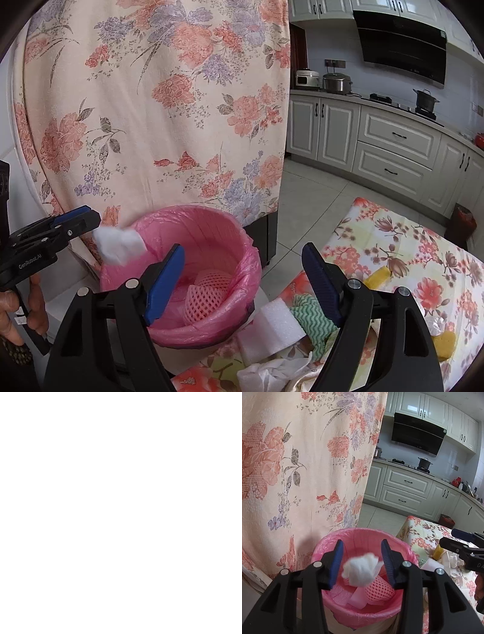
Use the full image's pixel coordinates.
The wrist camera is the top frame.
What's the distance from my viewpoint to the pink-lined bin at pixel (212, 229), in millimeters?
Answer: It's 340 mm away.
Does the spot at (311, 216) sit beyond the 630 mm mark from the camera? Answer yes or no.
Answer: Yes.
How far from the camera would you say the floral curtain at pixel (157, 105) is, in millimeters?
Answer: Maybe 297 mm.
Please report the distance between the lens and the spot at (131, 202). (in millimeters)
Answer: Around 337 mm.
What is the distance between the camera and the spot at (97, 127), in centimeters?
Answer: Depth: 23 cm.
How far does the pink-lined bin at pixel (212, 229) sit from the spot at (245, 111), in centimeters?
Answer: Best guess: 31 cm.
